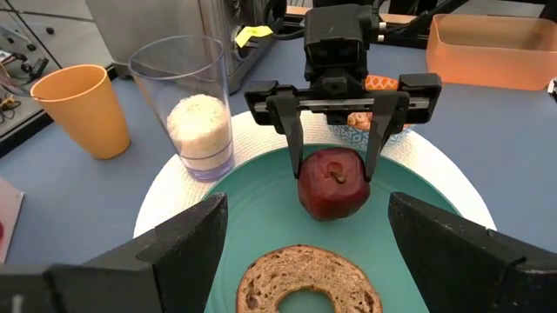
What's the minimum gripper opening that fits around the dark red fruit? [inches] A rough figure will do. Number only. 2
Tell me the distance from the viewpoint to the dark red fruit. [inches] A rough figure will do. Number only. 9
